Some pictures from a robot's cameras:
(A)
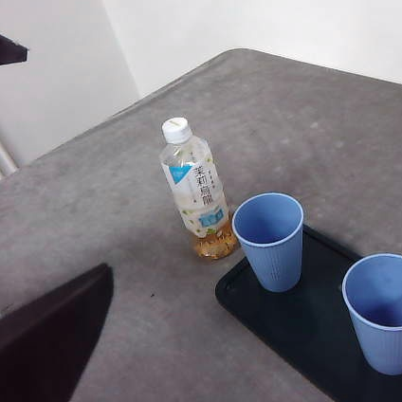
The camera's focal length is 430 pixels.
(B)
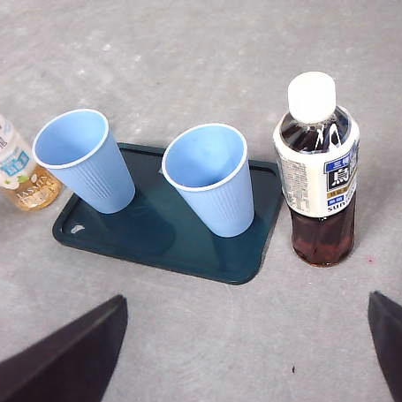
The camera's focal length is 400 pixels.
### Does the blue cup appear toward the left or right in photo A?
right

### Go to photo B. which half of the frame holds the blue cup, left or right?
left

